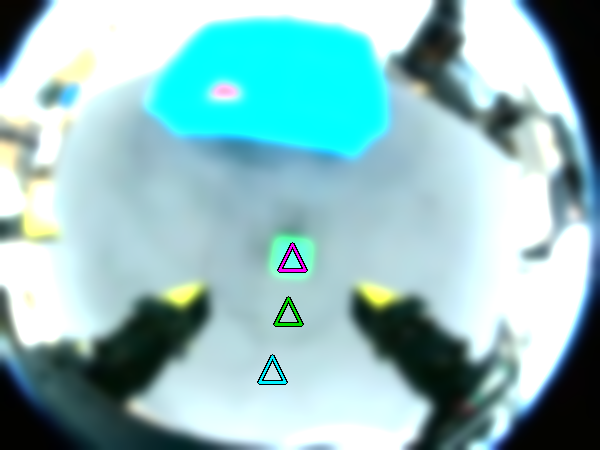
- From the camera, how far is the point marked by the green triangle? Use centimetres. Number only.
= 18.7
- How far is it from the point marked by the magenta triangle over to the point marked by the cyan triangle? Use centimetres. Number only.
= 14.4
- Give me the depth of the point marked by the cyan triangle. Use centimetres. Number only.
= 17.9
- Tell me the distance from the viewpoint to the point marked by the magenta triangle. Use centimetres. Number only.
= 16.4
